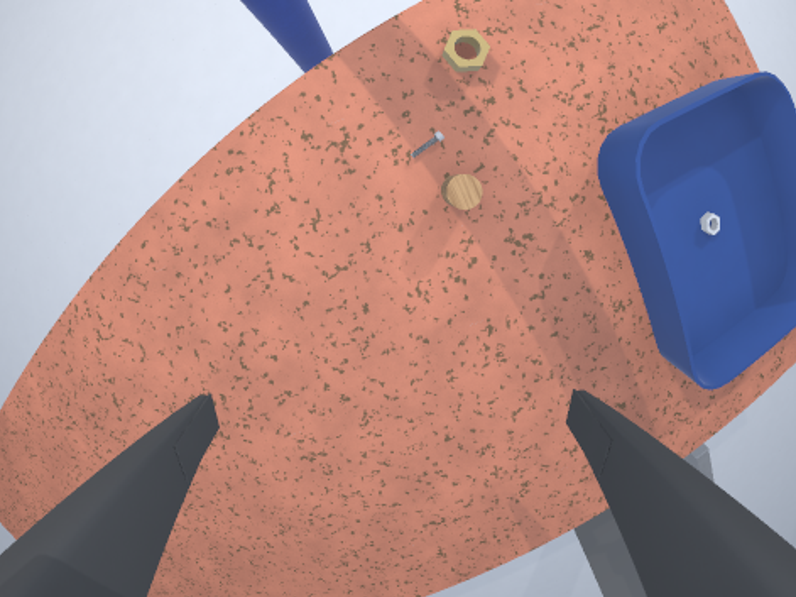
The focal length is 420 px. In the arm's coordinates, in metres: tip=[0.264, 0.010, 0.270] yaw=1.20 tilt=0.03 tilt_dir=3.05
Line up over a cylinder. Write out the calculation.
Cylinder: at (462, 191)
Spot straight below the gripper: (393, 258)
Gap right in the image ≈ 0.050 m
Gap up in the image ≈ 0.057 m
Image right, in the arm's axes = (cos(yaw), sin(yaw)) = (cos(1.20), sin(1.20)) = (0.362, 0.932)
Image up, in the arm's axes = (-sin(yaw), cos(yaw)) = (-0.932, 0.362)
Move = gap right · image right + gap up · image up = 0.050 · (0.362, 0.932) + 0.057 · (-0.932, 0.362) = (-0.035, 0.067) m
Target = tip + move = (0.264, 0.010) + (-0.035, 0.067) = (0.229, 0.077) m
Distance to move = √((-0.035)² + 0.067²) = 0.076 m
Lined up already (within 0.02 m)? 0.076 ≥ 0.02, so no
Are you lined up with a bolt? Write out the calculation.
Bolt: at (430, 142)
Spot straight below the gripper: (393, 258)
Gap right in the image ≈ 0.030 m
Gap up in the image ≈ 0.095 m
Image right, in the arm's axes = (cos(yaw), sin(yaw)) = (cos(1.20), sin(1.20)) = (0.362, 0.932)
Image up, in the arm's axes = (-sin(yaw), cos(yaw)) = (-0.932, 0.362)
Move = gap right · image right + gap up · image up = 0.030 · (0.362, 0.932) + 0.095 · (-0.932, 0.362) = (-0.078, 0.062) m
Target = tip + move = (0.264, 0.010) + (-0.078, 0.062) = (0.186, 0.072) m
Distance to move = √((-0.078)² + 0.062²) = 0.100 m
Lined up (within 0.02 m)? 0.100 ≥ 0.02, so no
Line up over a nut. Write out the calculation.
Nut: at (472, 41)
Spot straight below the gripper: (393, 258)
Gap right in the image ≈ 0.063 m
Gap up in the image ≈ 0.183 m
Image right, in the arm's axes = (cos(yaw), sin(yaw)) = (cos(1.20), sin(1.20)) = (0.362, 0.932)
Image up, in the arm's axes = (-sin(yaw), cos(yaw)) = (-0.932, 0.362)
Move = gap right · image right + gap up · image up = 0.063 · (0.362, 0.932) + 0.183 · (-0.932, 0.362) = (-0.148, 0.125) m
Target = tip + move = (0.264, 0.010) + (-0.148, 0.125) = (0.116, 0.135) m
Distance to move = √((-0.148)² + 0.125²) = 0.194 m
Lined up already (within 0.02 m)? 0.194 ≥ 0.02, so no
